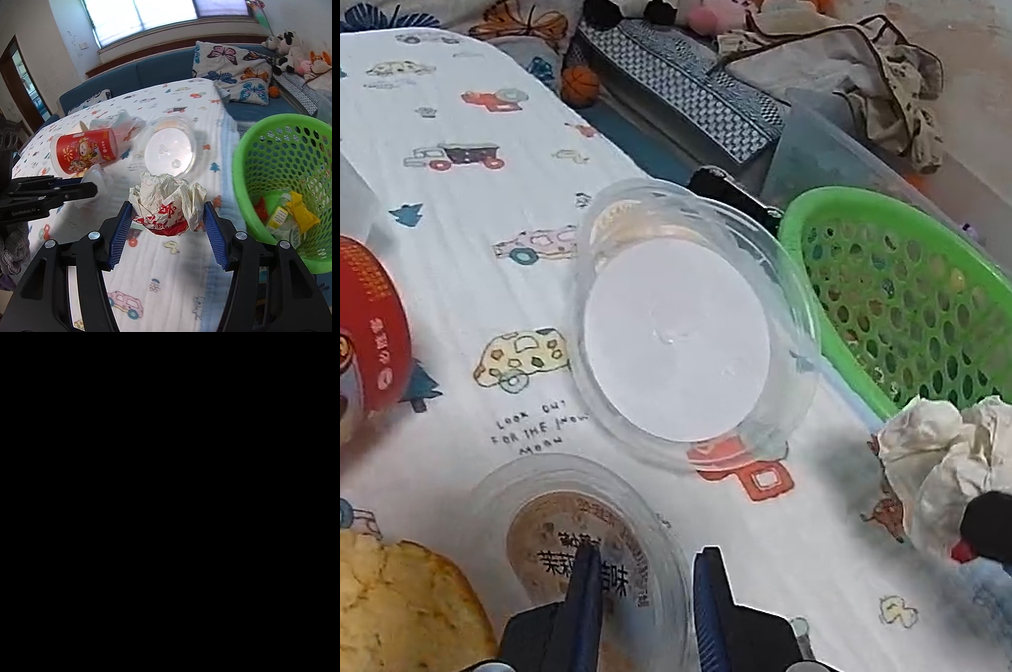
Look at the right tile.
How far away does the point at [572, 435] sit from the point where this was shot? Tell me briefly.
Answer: That's 7.6 in.
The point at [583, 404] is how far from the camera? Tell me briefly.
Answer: 8.1 in.
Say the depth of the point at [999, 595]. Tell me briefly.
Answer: About 8.3 in.
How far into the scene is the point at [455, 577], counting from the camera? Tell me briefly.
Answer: 4.9 in, roughly.
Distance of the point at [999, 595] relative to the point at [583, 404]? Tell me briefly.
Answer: Just about 7.4 in.
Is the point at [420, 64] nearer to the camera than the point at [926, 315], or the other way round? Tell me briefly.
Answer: I'd say the point at [420, 64].
